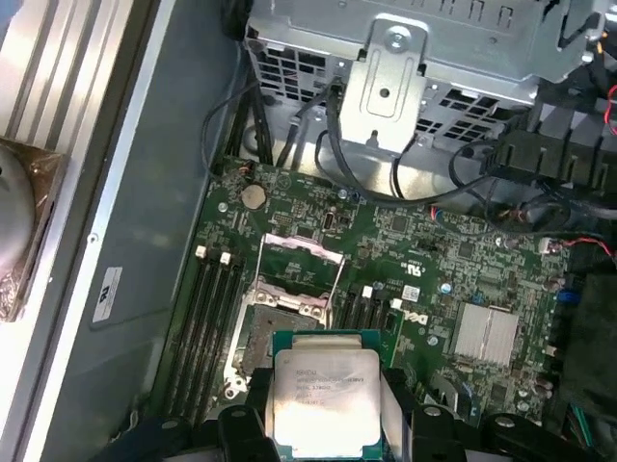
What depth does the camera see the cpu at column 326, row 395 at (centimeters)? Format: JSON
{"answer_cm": 15.4}
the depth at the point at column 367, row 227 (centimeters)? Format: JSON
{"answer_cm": 31.8}
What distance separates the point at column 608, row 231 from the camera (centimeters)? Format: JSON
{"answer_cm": 30.3}
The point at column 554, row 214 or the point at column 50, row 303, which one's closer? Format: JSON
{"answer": "point at column 50, row 303"}
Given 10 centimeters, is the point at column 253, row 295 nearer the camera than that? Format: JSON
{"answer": false}
